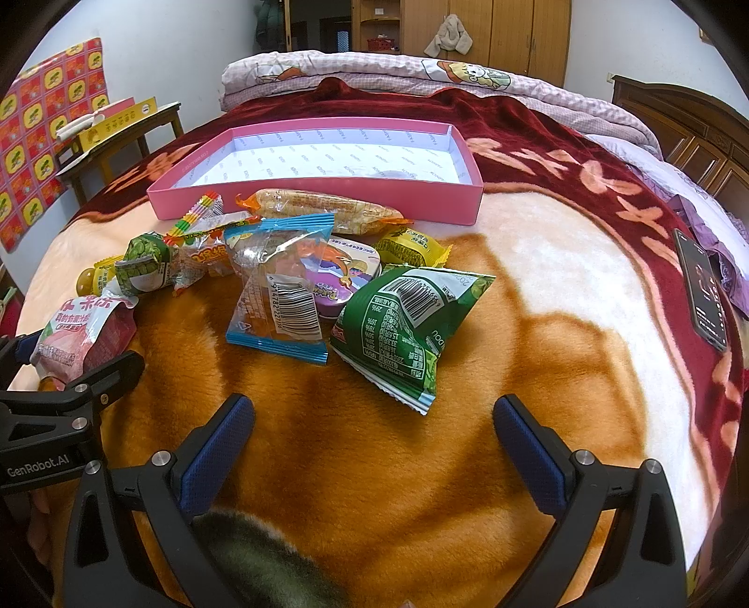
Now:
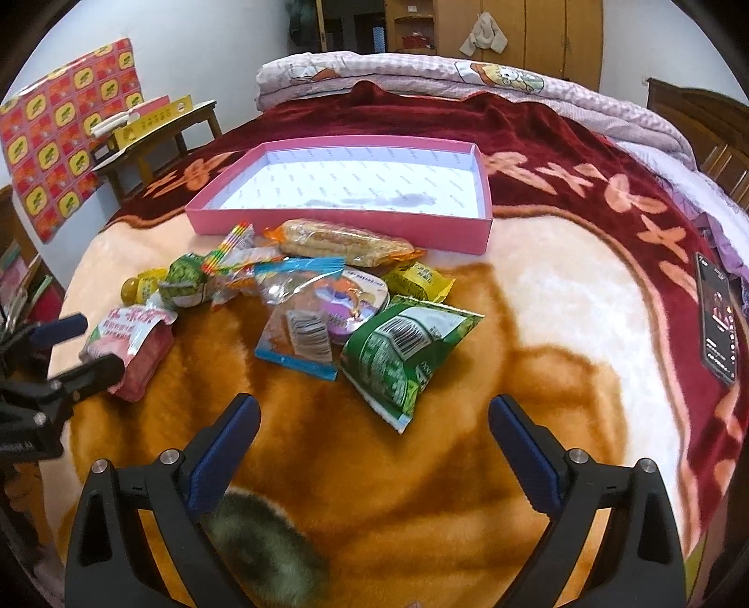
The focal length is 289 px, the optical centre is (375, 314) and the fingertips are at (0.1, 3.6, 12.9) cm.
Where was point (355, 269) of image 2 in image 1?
[339, 237]
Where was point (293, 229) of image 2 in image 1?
[268, 196]
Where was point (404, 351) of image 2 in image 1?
[414, 316]
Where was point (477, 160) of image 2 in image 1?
[455, 139]
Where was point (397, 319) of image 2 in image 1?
[402, 279]
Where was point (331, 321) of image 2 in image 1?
[317, 292]
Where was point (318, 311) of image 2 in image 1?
[303, 278]
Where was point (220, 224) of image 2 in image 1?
[184, 205]
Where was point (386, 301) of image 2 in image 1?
[379, 269]
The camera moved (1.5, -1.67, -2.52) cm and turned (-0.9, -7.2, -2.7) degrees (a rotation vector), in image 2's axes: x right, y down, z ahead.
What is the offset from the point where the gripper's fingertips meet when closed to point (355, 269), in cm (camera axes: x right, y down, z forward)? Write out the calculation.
Match in image 1: (339, 237)
Lens distortion: small
Without the rotation = (339, 237) rotated by (0.9, 7.2, 2.7) degrees = (379, 232)
Shift in y = 232 − 269 = -37 px
Pixels from centre = 232 − 314 = -82 px
Depth = (focal length × move down − pixels from centre × move ahead) ÷ shift = (289 × (-1.67) − (-82) × (-2.52)) ÷ (-37) = (-482.63 − 206.64) ÷ (-37) = -689.27 ÷ (-37) = 18.6 cm
Right of the camera = (x − centre x) × depth ÷ focal length = (355 − 375) × 18.6 ÷ 289 = -1.3 cm
Down from the camera = (y − centre y) × depth ÷ focal length = (269 − 314) × 18.6 ÷ 289 = -2.9 cm
From the fingertips = (right, down, depth) − fingertips = (-1.3, -2.9, 18.6) − (0.1, 3.6, 12.9) = (-1.4, -6.5, 5.7) cm
Is that point where the fingertips would close? no
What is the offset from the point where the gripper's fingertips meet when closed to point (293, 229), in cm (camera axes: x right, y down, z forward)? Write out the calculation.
Match in image 1: (268, 196)
Lens distortion: too large to triangulate
Depth by eye ≈ 17.7 cm
Right of the camera ≈ -5.3 cm
Down from the camera ≈ -5.5 cm
From the fingertips = (right, down, depth) − fingertips = (-5.3, -5.5, 17.7) − (0.1, 3.6, 12.9) = (-5.4, -9.1, 4.8) cm
Is that point where the fingertips would close? no
